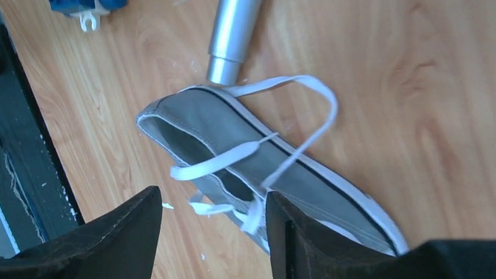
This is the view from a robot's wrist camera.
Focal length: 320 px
(1) Would you say the shoe at (x=233, y=156) is left or right of the gripper?
Solution: Right
(2) Compute the depth of the shoe at (x=233, y=156) in camera coordinates. I need it in inches.
Solution: 9.2 inches
